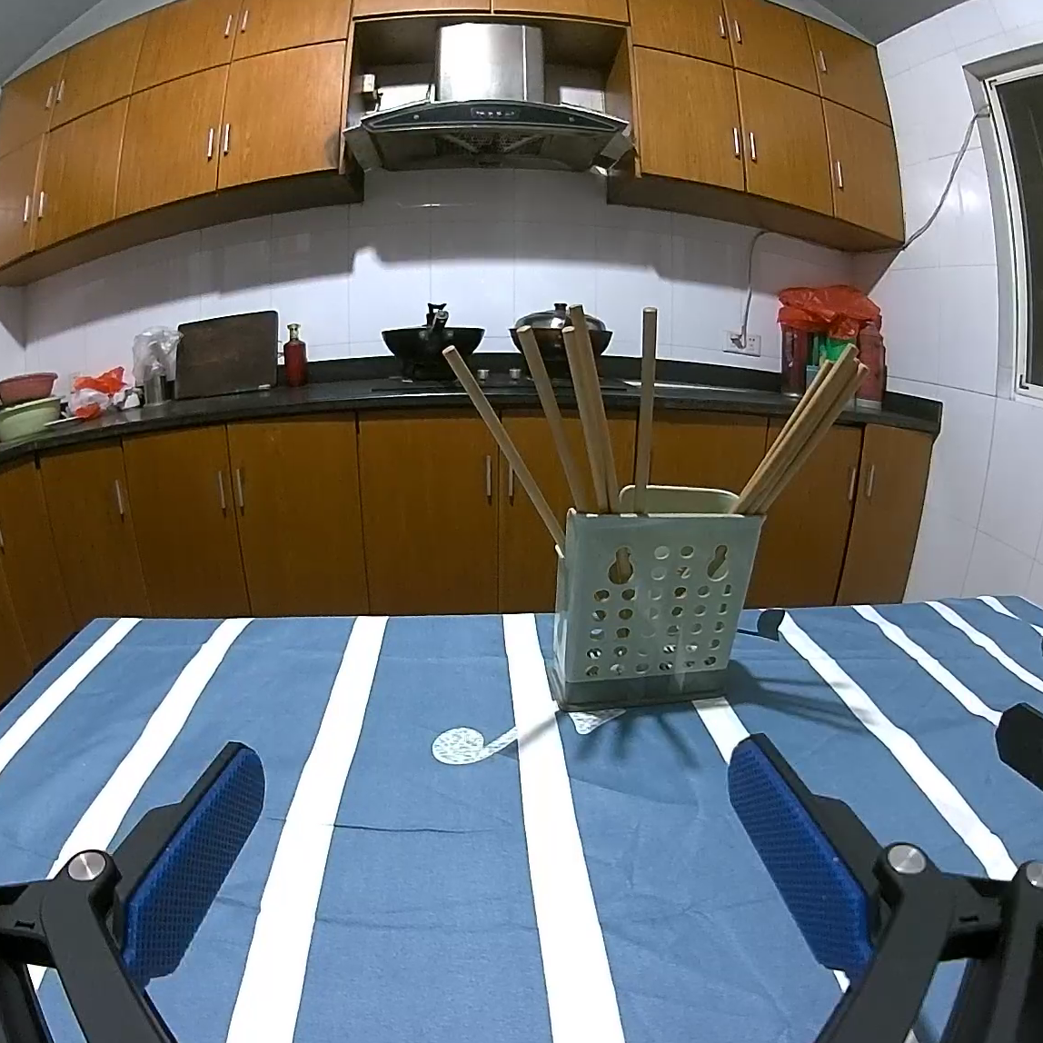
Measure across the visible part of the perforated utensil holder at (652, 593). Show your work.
True size ≈ 15.6 cm
Opposite edges: (647, 702), (666, 486)
Size in pixels = √((666 - 647)² + (702 - 486)²) = 217 px
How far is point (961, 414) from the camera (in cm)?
135.8
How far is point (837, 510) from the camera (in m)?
1.589
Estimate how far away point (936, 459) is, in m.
1.522
